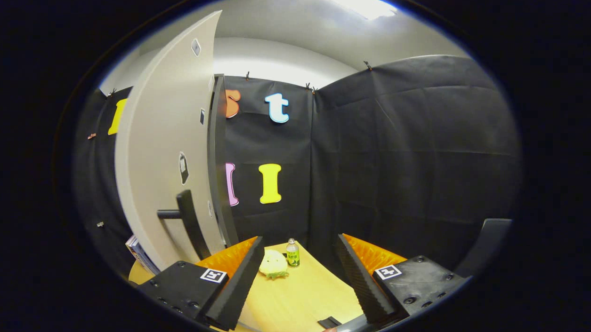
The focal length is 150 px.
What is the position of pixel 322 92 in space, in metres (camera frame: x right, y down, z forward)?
(0.205, -0.658, 1.059)

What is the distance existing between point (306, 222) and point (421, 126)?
3.655 feet

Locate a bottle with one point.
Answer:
[292,253]

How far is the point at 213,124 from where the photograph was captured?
0.351 meters

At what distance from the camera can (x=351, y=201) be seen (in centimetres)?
87.5

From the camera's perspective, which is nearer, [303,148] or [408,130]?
[408,130]

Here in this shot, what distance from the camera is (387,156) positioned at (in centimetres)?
66.6

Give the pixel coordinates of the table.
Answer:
[296, 298]

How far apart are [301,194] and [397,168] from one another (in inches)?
28.65

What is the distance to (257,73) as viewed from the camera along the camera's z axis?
3.103 feet

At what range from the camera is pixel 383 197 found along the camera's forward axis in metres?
0.682

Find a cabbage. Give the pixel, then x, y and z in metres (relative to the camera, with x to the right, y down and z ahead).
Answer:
(273, 264), at (-0.103, 0.508, 0.554)

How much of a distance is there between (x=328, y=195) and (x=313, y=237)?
0.483m

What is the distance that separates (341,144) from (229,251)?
0.941 meters

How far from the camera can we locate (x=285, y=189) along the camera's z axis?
108.2 cm

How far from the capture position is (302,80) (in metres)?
1.131

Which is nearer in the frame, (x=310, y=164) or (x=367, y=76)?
(x=367, y=76)

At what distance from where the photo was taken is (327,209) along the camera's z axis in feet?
3.440

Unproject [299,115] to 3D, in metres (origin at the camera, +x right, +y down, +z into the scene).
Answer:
(0.026, -0.431, 1.100)

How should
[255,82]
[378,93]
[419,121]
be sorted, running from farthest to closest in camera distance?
[255,82], [378,93], [419,121]
